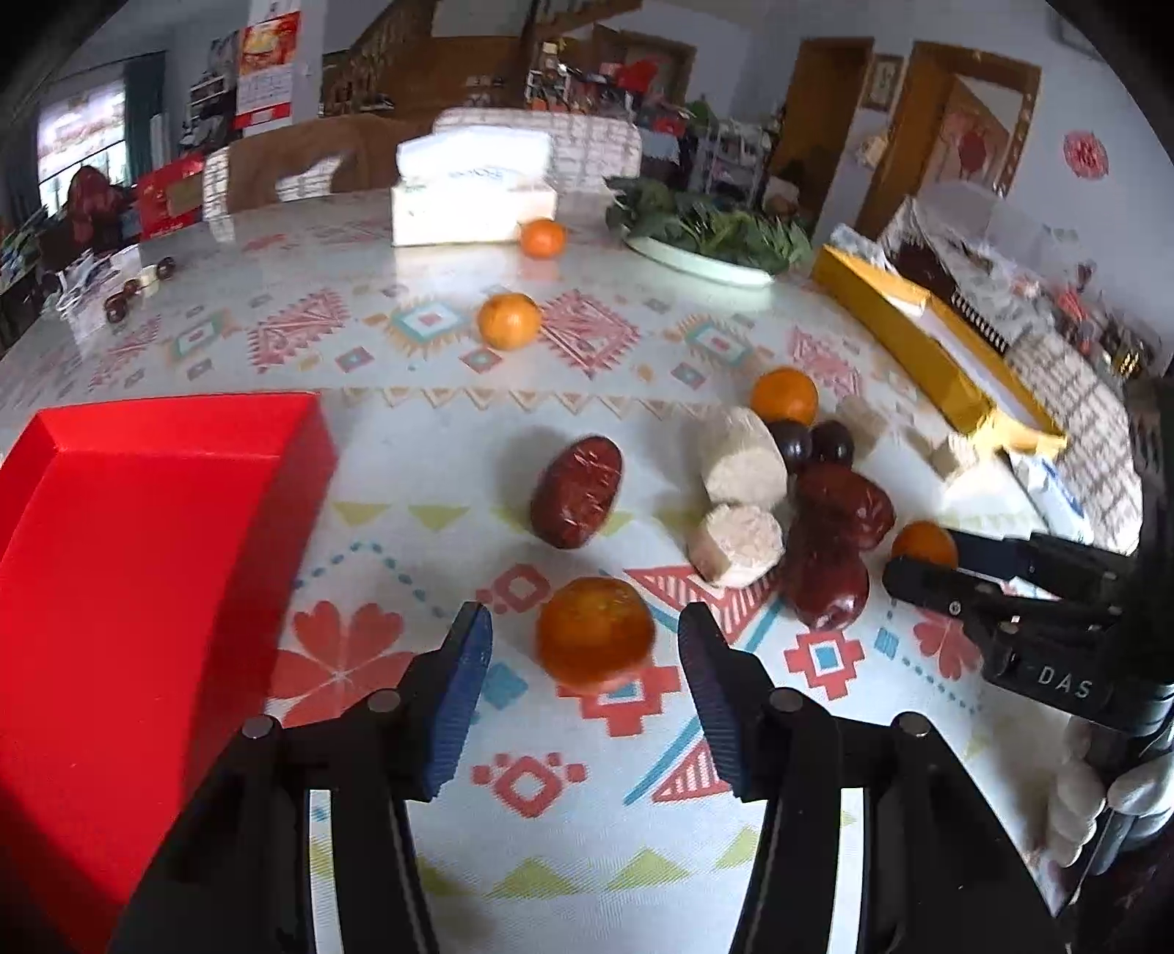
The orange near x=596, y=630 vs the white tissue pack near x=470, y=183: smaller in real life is the orange.
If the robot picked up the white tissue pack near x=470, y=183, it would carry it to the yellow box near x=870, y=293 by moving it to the right in the frame.
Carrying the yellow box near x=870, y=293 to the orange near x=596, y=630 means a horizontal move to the left in the frame.
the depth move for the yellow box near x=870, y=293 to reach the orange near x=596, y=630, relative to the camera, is closer
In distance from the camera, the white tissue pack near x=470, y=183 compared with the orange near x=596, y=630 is farther.
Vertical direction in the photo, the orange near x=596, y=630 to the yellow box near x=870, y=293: up.
